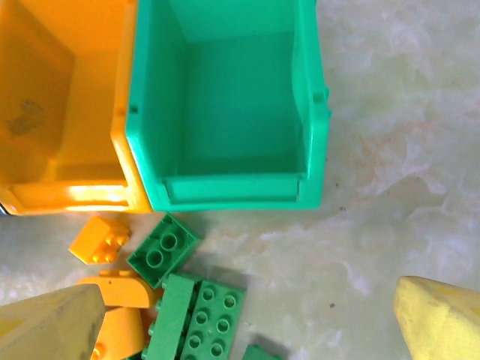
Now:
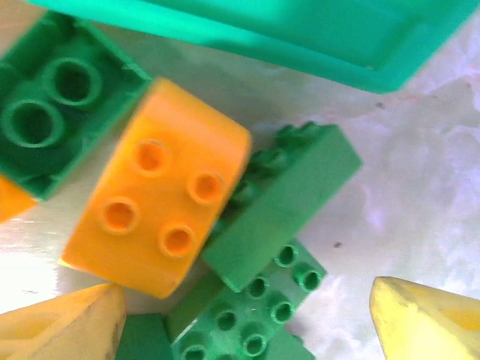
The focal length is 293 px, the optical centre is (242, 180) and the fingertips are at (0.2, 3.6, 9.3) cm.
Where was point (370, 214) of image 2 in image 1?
[354, 282]
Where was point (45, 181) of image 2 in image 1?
[156, 281]
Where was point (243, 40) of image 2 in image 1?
[238, 207]
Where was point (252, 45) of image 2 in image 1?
[241, 208]
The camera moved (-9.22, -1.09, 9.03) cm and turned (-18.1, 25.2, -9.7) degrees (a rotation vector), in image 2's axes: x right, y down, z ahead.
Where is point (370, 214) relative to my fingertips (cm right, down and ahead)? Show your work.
Same point in image 1: (354, 282)
Lens distortion: small
With the camera's turn undone = (354, 282) rotated by (18.1, -25.2, 9.7) degrees = (208, 187)
Parallax in x = 208 - 370 = -162 px
Pixels from centre = 208 - 242 = -34 px
Depth = (focal length * move right - pixels from centre * move ahead) / parallax = (293 * (-9.22) - (-34) * 9.03) / (-162) = (-2701.46 - (-307.02)) / (-162) = -2394.44 / (-162) = 14.8 cm
Right of the camera = (x - centre x) * depth / focal length = (370 - 242) * 14.8 / 293 = 6.5 cm
Down from the camera = (y - centre y) * depth / focal length = (214 - 180) * 14.8 / 293 = 1.7 cm
Offset = (right, down, depth) - fingertips = (6.5, 1.7, 14.8) - (0.2, 3.6, 9.3) = (6.3, -1.9, 5.5) cm
Is that point where the fingertips would close? no
